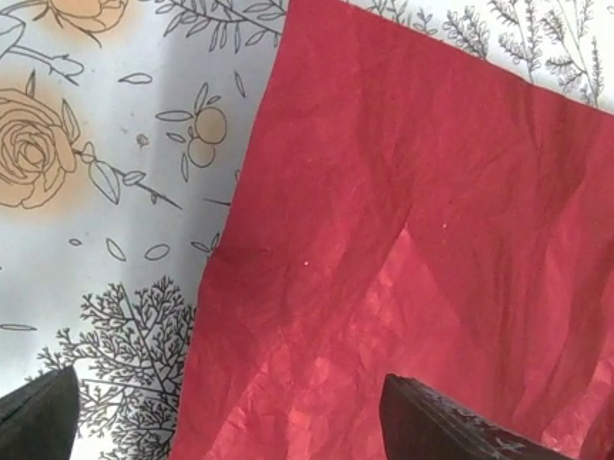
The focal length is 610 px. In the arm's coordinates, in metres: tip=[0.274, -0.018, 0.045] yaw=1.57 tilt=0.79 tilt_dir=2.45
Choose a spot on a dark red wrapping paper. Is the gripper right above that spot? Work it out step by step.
Dark red wrapping paper: at (472, 222)
Going straight down, the gripper lands at: (188, 364)
Offset right in the picture: about 0.117 m
Offset up in the picture: about 0.029 m
Picture right, in the arm's axes = (cos(yaw), sin(yaw)) = (cos(1.57), sin(1.57)) = (0.001, 1.000)
Picture up, in the arm's axes = (-sin(yaw), cos(yaw)) = (-1.000, 0.001)
Move = offset right * picture right + offset up * picture up = 0.117 * (0.001, 1.000) + 0.029 * (-1.000, 0.001) = (-0.029, 0.117) m
Goal = tip + move = (0.274, -0.018) + (-0.029, 0.117) = (0.245, 0.099) m
Distance to move = sqrt((-0.029)^2 + 0.117^2) = 0.121 m
Lined up (within 0.02 m)? 0.121 >= 0.02, so no
